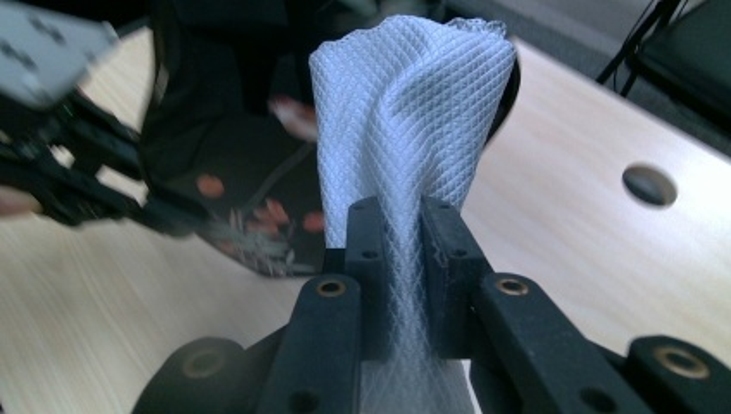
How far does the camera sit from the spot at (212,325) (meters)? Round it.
0.29 meters

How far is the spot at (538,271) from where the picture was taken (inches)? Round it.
13 inches

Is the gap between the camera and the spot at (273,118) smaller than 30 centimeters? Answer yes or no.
yes

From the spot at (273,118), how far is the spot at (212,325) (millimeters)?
195 millimeters

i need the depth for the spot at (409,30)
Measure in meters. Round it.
0.10 meters

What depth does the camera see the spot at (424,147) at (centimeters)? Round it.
10 centimeters

